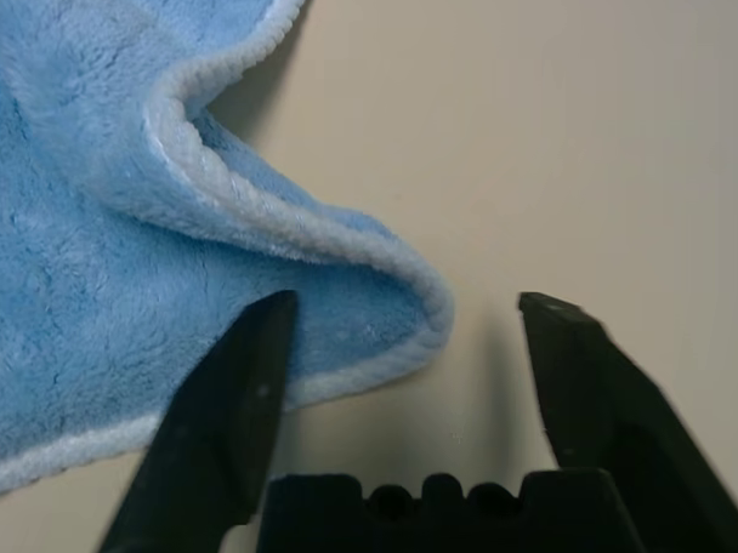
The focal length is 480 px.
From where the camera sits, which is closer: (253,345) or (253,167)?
(253,345)

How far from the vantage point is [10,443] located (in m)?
0.119

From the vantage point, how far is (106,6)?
5.03 inches

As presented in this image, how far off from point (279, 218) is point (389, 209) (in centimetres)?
5.7

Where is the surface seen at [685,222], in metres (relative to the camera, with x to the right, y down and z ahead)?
(0.135, -0.023, 0.206)

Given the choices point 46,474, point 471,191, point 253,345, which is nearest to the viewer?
point 253,345

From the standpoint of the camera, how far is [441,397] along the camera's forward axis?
6.37 inches

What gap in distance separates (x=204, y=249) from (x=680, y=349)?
0.188 metres

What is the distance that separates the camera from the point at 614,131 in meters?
0.201

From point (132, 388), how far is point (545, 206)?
0.155 meters

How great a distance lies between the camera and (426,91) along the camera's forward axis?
0.173 m

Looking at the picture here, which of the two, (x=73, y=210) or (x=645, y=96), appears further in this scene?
(x=645, y=96)

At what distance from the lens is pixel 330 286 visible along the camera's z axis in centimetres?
13.7

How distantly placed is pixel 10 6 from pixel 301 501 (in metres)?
0.145

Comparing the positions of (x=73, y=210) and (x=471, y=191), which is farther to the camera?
(x=471, y=191)

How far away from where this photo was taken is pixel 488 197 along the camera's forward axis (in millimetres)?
177

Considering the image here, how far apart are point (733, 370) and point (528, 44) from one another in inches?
6.34

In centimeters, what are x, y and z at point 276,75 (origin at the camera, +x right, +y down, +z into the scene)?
(-3.0, -6.5, 15.4)

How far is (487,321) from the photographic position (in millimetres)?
171

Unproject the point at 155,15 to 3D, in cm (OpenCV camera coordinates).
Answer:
(-6.1, -7.5, 13.4)

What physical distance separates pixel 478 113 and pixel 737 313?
14.4 cm

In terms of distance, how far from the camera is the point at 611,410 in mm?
81

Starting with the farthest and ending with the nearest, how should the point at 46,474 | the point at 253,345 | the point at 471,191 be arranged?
the point at 471,191 → the point at 46,474 → the point at 253,345
